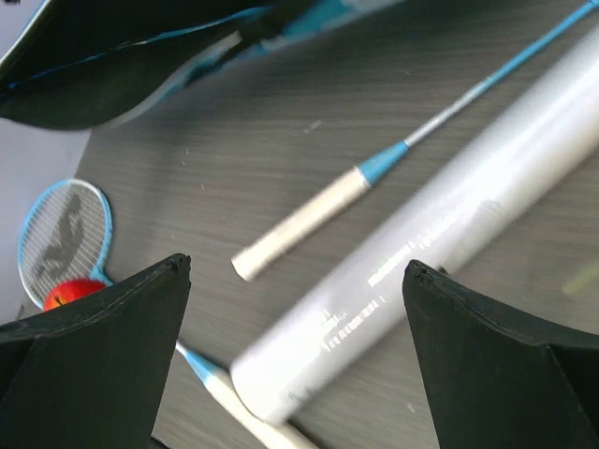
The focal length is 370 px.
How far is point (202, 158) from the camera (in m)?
0.478
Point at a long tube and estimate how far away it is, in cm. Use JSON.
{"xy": [546, 135], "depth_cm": 24.8}
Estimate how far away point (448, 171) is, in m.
0.267
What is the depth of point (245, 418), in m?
0.327
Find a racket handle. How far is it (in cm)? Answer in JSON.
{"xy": [350, 186], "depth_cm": 35.0}
